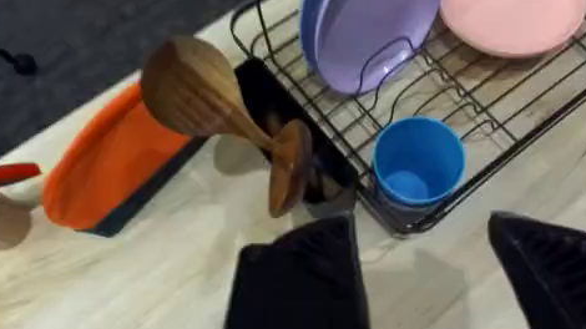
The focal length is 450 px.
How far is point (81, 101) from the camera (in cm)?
157.4
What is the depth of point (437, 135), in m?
0.402
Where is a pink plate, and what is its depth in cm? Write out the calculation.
Position in the image: (516, 5)
Opposite edges: (440, 13), (585, 13)
Size in the image = 585 - 440 = 145 px
Actual size ≈ 16.8 cm
Depth = focal length × actual size / size in the image = 450 × 16.8 / 145 = 52.1 cm
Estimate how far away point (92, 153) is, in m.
0.445
